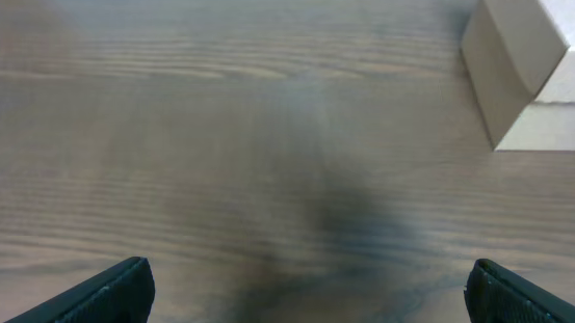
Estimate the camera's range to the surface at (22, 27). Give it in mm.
Looks like 408 millimetres.
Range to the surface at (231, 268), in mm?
Roughly 227 millimetres from the viewpoint.
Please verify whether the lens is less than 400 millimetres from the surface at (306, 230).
yep
